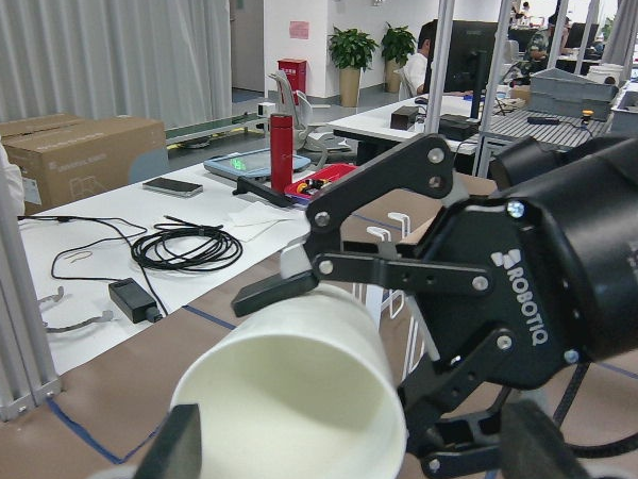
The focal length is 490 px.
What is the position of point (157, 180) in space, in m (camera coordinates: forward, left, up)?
(1.462, 0.478, 0.175)

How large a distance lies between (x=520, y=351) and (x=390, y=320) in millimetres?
559

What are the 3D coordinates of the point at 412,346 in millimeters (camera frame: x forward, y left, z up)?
(666, -125, -144)

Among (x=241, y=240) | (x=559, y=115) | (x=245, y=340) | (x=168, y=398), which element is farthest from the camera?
(x=559, y=115)

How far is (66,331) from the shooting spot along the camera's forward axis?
0.808m

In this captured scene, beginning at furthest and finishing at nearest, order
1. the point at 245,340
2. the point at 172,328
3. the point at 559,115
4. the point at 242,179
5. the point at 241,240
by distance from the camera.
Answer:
the point at 559,115, the point at 242,179, the point at 241,240, the point at 172,328, the point at 245,340

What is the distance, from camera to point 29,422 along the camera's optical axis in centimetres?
53.8

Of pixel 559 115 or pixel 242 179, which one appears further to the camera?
pixel 559 115

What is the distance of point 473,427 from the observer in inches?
8.26

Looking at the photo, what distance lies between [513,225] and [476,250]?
1.6 cm

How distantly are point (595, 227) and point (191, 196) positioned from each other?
129.6 centimetres

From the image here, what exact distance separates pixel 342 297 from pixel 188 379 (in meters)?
0.073

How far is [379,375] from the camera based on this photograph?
6.38 inches

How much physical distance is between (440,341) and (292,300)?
60 mm

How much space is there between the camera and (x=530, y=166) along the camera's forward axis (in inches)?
9.88

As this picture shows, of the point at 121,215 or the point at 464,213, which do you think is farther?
the point at 121,215

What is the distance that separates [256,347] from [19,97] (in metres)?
3.743

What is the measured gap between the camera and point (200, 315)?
2.419 feet

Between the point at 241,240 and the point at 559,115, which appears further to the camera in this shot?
the point at 559,115

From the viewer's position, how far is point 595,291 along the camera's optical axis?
16.3 centimetres

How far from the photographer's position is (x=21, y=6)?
311.5cm

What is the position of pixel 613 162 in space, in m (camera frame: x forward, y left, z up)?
(0.177, -0.106, 0.028)

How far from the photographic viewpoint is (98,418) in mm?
551
